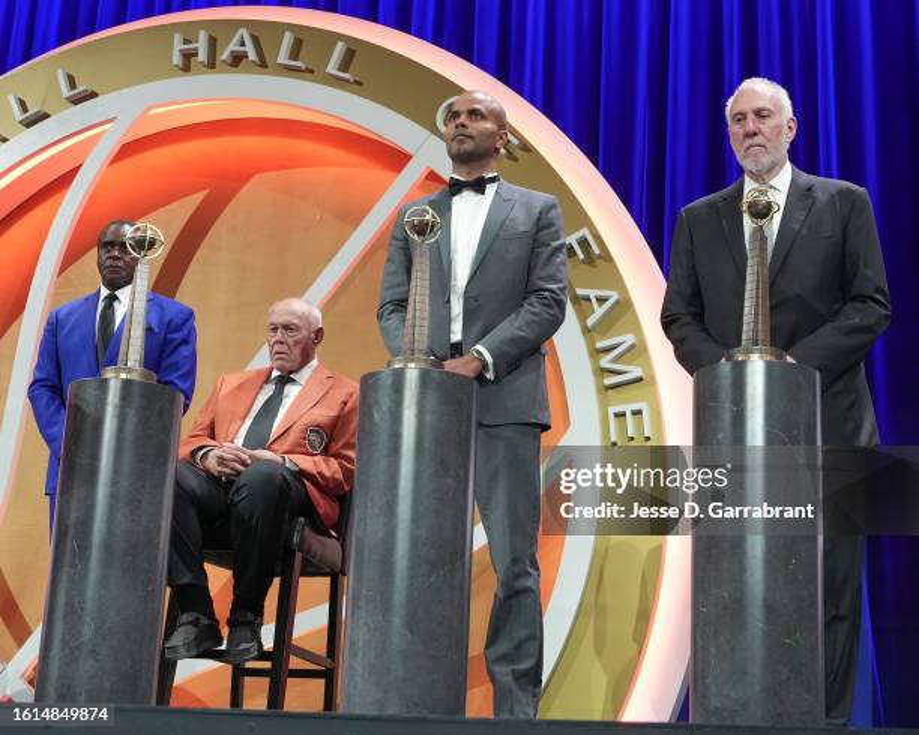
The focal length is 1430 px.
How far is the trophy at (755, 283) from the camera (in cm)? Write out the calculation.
Opposite edges: (758, 184), (757, 359)
Actual size ≈ 30.5 cm
Size in pixels = √((758 − 757)² + (359 − 184)²) = 175 px
Distance = focal length × actual size / size in pixels = 1430 × 30.5 / 175 = 249.2 cm
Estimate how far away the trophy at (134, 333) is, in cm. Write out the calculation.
Opposite edges: (137, 223), (129, 379)
Actual size ≈ 29.0 cm
Size in pixels = √((137 − 129)² + (379 − 223)²) = 156 px
Distance = focal length × actual size / size in pixels = 1430 × 29.0 / 156 = 265.8 cm
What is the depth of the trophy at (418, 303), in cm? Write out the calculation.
Opposite edges: (417, 204), (414, 367)
Actual size ≈ 29.1 cm
Size in pixels = √((417 − 414)² + (367 − 204)²) = 163 px
Distance = focal length × actual size / size in pixels = 1430 × 29.1 / 163 = 255.3 cm
